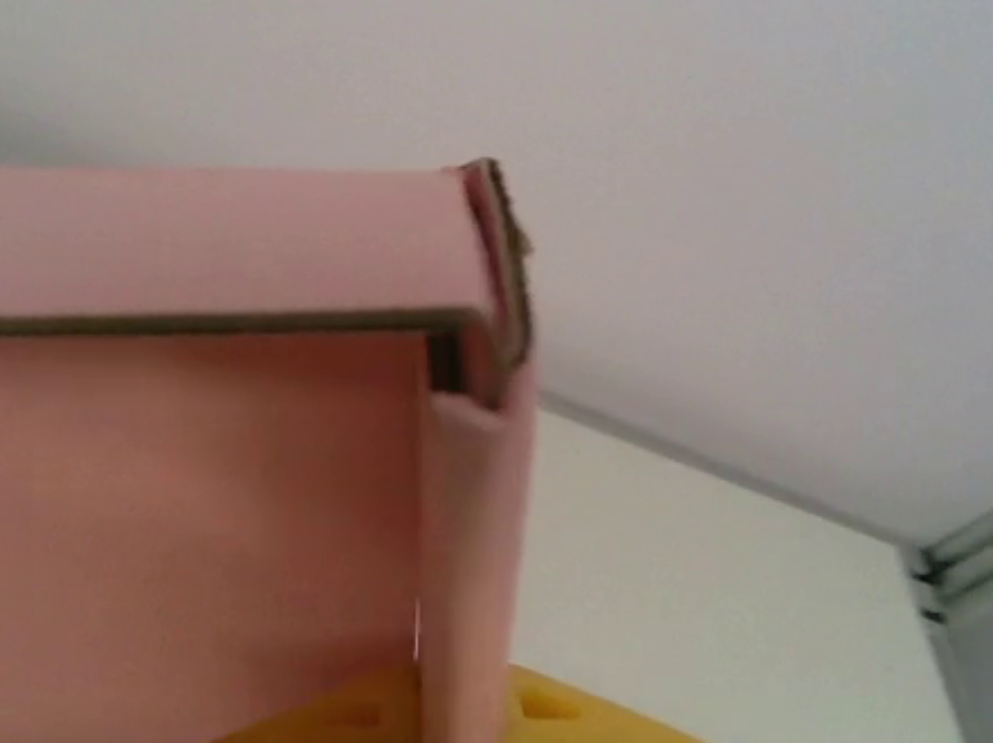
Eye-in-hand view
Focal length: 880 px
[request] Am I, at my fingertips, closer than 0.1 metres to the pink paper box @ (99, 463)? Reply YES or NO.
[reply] YES.
